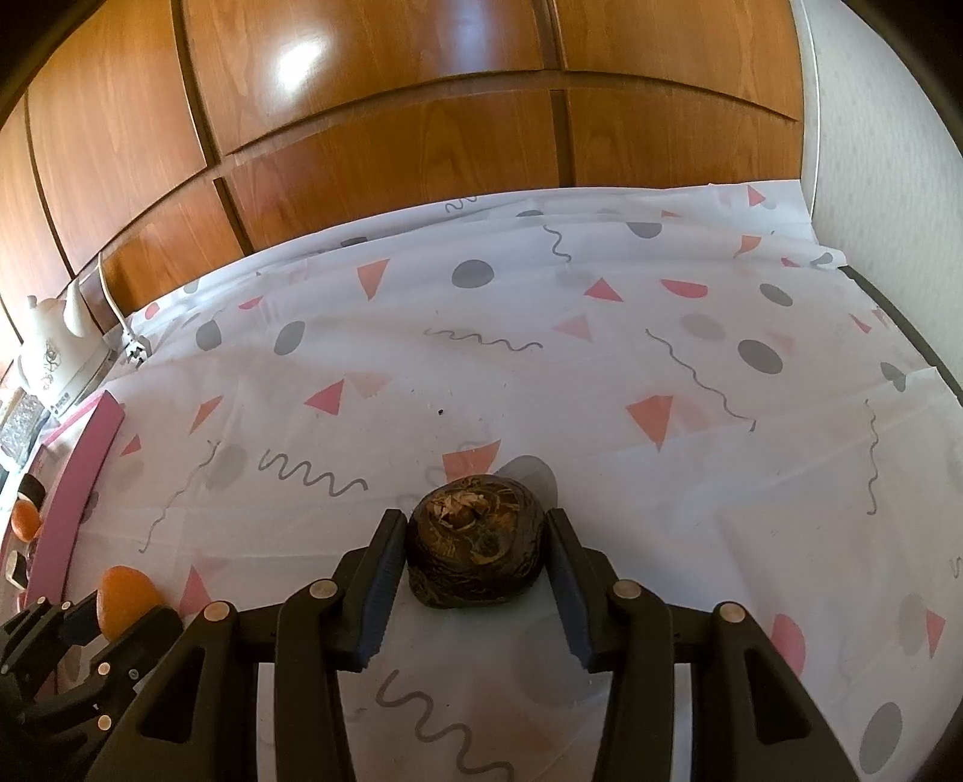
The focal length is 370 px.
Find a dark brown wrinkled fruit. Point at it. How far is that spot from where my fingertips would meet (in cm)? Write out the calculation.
Where the fingertips would meet: at (476, 521), depth ~ 12.9 cm
Dark brown wrinkled fruit: at (476, 554), depth ~ 9.8 cm
Ahead = object depth - fingertip depth = 9.8 - 12.9 = -3.1 cm
Right of the fingertips ~ 0.0 cm
Down from the fingertips ~ 0.1 cm
Distance = sqrt(ahead**2 + right**2 + down**2) = sqrt((-3.1)**2 + 0.0**2 + 0.1**2) = 3.1 cm
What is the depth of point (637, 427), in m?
0.14
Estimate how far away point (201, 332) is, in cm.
24.9
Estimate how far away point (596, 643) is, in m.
0.06
